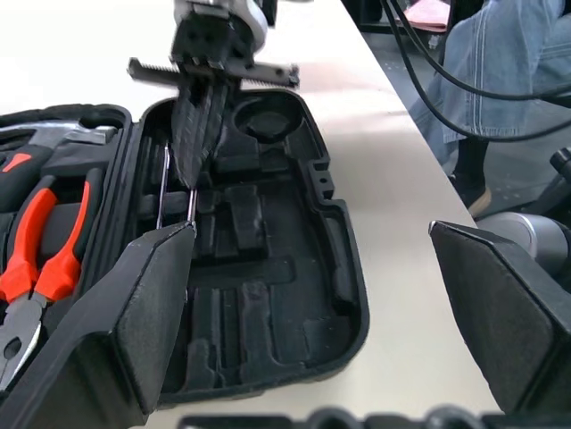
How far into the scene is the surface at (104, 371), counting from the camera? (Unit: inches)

approximately 2.4 in

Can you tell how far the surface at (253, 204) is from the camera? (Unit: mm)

approximately 228 mm

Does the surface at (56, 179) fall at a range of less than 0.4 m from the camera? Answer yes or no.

yes

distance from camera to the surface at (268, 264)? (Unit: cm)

approximately 21.2 cm

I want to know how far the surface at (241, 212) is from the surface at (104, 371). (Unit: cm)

approximately 16.7 cm

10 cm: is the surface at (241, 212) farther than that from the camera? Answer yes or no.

yes

